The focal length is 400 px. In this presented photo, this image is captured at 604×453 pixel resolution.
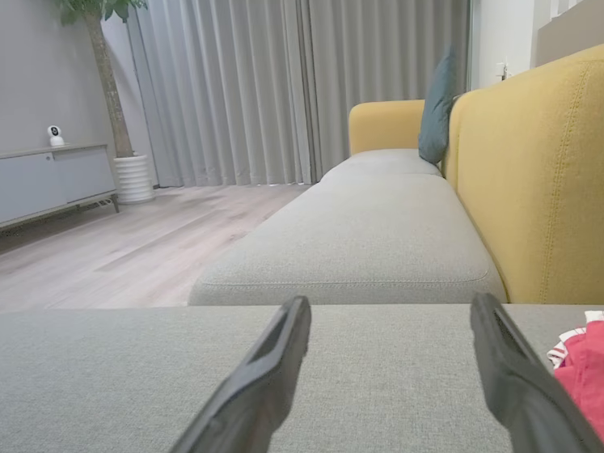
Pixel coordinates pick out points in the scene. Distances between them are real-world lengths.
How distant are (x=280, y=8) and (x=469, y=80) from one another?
1.719 m

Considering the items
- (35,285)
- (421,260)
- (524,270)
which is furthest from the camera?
(35,285)

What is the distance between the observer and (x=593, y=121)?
1.498ft

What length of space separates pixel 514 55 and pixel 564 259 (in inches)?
68.66

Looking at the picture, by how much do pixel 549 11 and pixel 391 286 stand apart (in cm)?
152.4

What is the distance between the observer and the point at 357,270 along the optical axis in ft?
2.191

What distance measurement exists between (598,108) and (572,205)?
0.407ft

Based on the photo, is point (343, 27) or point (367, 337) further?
point (343, 27)

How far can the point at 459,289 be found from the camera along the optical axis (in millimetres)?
609

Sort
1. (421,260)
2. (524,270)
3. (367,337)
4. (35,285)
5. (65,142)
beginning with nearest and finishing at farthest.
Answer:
(367,337) < (524,270) < (421,260) < (35,285) < (65,142)

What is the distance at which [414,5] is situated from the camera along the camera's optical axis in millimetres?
3419

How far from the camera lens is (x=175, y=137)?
426.9cm

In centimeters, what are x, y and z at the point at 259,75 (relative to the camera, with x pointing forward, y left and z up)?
(390.2, 35.6, 133.8)

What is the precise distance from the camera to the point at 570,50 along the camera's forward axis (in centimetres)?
119.7

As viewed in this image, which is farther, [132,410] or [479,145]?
[479,145]

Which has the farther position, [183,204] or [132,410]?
[183,204]

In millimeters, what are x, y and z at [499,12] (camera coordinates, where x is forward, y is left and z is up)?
(2223, -1112, 1224)

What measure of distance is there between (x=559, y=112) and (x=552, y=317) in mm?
284

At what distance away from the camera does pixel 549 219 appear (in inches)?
20.11

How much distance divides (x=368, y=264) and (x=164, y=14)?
13.234 feet

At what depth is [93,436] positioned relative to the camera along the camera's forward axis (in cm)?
30.4

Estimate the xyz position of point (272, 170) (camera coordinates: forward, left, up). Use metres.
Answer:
(4.090, 0.261, 0.532)

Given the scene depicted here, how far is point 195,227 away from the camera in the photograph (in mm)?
2607
